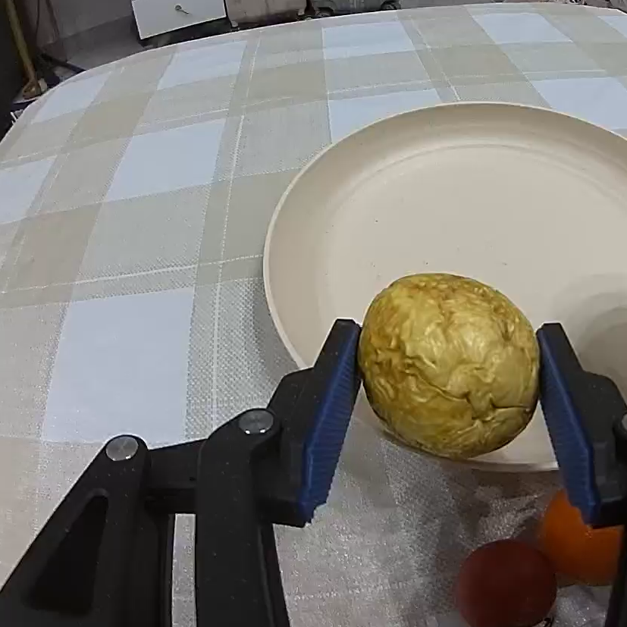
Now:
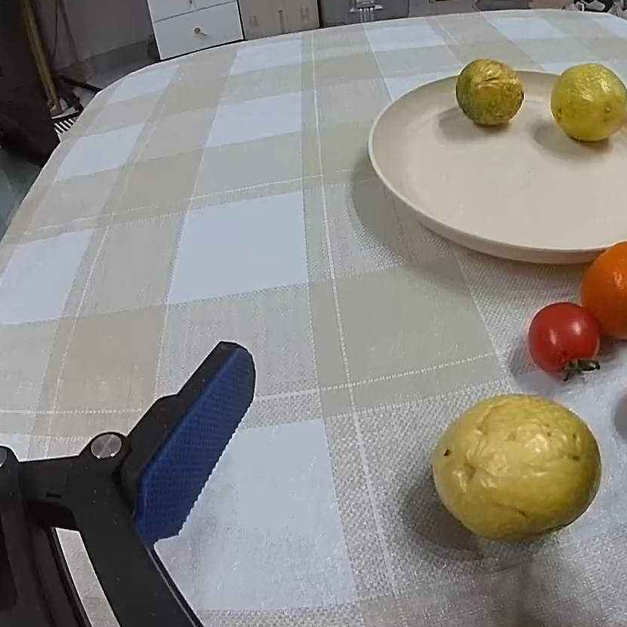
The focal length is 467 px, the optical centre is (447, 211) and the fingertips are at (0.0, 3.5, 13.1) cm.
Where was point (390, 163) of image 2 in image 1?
[298, 256]
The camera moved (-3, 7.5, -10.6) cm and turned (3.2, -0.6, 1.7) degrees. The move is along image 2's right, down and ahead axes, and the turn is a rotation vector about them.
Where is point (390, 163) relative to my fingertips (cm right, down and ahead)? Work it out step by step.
In image 1: (298, 256)
Lens distortion: small
Without the rotation = (298, 256) rotated by (-3.2, 0.6, -1.7) degrees = (304, 287)
Shift in y = 287 - 163 = 124 px
Pixels from centre = 287 - 211 = 76 px
Depth = (focal length * move down - pixels from centre * move ahead) / shift = (467 * 7.5 - 76 * (-10.6)) / 124 = (3502.5 - (-805.6)) / 124 = 4308.1 / 124 = 34.7 cm
Right of the camera = (x - centre x) * depth / focal length = (390 - 447) * 34.7 / 467 = -4.2 cm
Down from the camera = (y - centre y) * depth / focal length = (163 - 211) * 34.7 / 467 = -3.6 cm
From the fingertips = (right, down, depth) - fingertips = (-4.2, -3.6, 34.7) - (0.0, 3.5, 13.1) = (-4.2, -7.1, 21.6) cm
Between the fingers? no
